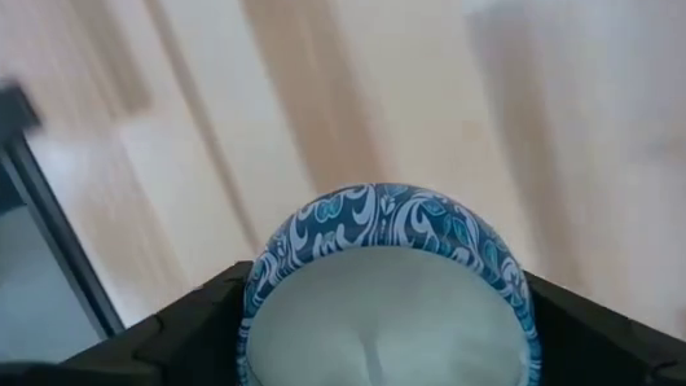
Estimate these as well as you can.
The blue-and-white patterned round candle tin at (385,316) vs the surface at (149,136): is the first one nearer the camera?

Yep

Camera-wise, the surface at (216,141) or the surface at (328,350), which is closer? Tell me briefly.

The surface at (328,350), by the look of it.

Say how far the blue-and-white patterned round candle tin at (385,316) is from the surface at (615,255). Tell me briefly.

My estimate is 15.8 cm.

